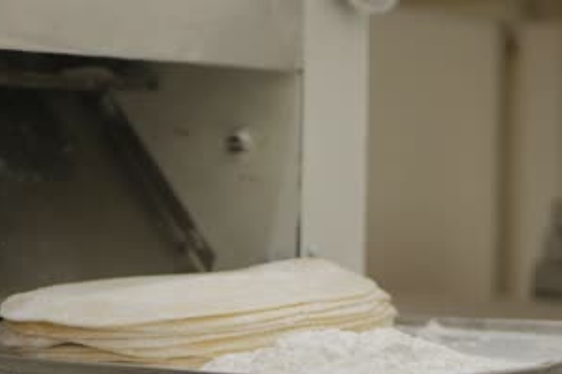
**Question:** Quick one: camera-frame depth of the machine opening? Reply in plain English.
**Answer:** It's roughly 2.7 metres from the lens.

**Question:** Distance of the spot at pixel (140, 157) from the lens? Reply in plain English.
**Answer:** Roughly 2.7 metres.

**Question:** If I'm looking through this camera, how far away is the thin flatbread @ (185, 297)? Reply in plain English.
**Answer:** 2.2 metres.

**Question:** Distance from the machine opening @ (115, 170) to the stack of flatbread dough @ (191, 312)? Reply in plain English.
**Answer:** Approximately 0.5 metres.

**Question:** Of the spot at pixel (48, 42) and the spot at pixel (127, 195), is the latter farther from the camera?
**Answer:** Yes.

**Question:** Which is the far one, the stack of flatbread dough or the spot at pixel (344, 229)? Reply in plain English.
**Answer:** The spot at pixel (344, 229), it's more distant.

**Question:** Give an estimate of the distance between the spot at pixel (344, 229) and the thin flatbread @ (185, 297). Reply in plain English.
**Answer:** About 0.5 metres.

